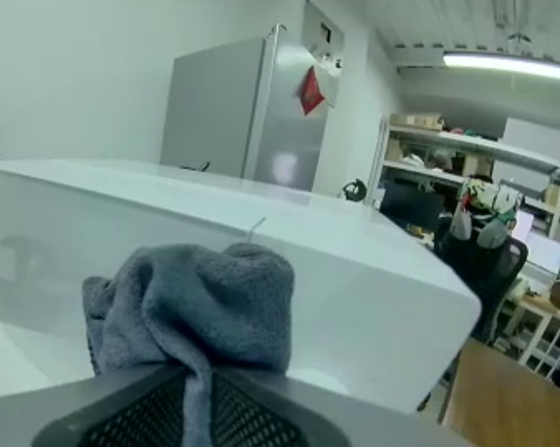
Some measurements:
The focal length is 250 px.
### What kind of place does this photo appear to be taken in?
A workshop, lab or office room

### How far does the camera sit from the point at column 197, row 310? (Unit: m) Reply in plain English.
The camera sees the point at column 197, row 310 at a depth of 0.10 m.

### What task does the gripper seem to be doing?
Handling a cloth, perhaps to wipe the white surface

### How much distance separates the camera from the spot at pixel column 174, row 358? (Unit: m) Reply in plain English.
The spot at pixel column 174, row 358 is at a depth of 0.09 m.

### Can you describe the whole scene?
A crumpled blue-grey cloth is held at the gripper in the foreground, in front of a large glossy white surface. Behind it stands a tall grey cabinet or fridge with a red diamond-shaped decoration on it. On the right are cluttered shelves, a dark chair, a wooden tabletop and a bright ceiling light.

